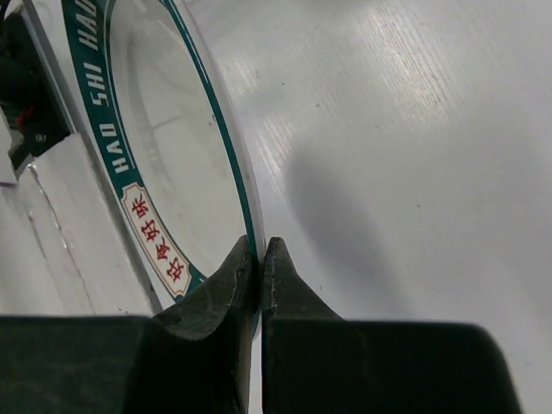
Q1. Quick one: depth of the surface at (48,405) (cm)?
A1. about 3.0 centimeters

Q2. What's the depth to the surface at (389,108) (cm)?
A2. about 37.1 centimeters

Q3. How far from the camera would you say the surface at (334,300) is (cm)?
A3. about 40.1 centimeters

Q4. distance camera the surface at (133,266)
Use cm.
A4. about 49.5 centimeters

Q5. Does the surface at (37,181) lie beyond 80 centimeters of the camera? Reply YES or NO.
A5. NO

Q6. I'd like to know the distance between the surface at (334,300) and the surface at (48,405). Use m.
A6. about 0.387 meters

